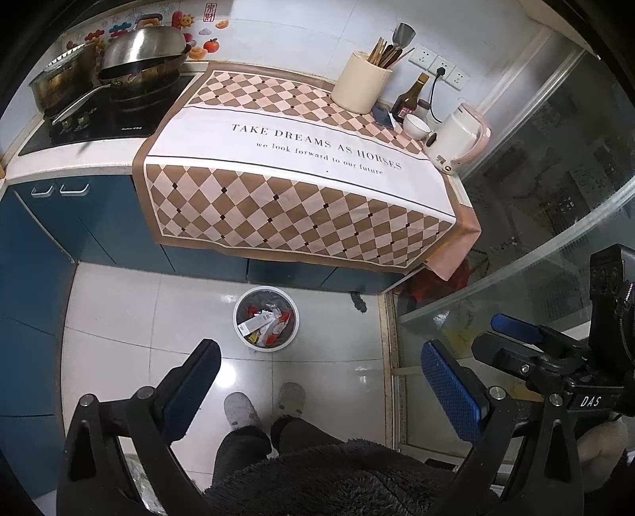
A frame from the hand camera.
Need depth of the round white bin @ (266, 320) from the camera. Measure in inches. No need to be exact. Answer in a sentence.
The estimated depth of the round white bin @ (266, 320) from the camera is 39 inches.
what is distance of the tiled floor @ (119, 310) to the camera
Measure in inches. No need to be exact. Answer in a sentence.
The tiled floor @ (119, 310) sits 34 inches from the camera.
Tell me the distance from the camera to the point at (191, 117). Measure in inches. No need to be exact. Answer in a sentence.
The distance between the lens and the point at (191, 117) is 19 inches.
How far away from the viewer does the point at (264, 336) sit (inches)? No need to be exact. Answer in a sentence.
The scene depth at the point at (264, 336) is 39 inches.
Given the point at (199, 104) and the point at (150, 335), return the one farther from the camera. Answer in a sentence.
Between the point at (199, 104) and the point at (150, 335), the greater distance from the camera belongs to the point at (150, 335).
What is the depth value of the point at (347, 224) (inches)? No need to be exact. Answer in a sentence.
Seen from the camera, the point at (347, 224) lies at a depth of 25 inches.
